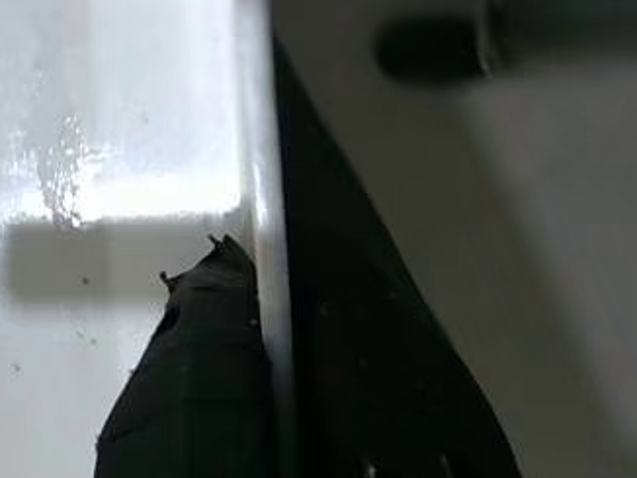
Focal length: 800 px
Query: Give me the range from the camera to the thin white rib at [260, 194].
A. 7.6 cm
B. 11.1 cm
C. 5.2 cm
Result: A. 7.6 cm
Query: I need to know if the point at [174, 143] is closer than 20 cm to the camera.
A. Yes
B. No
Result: A. Yes
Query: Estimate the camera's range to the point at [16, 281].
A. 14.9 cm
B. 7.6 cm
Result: A. 14.9 cm
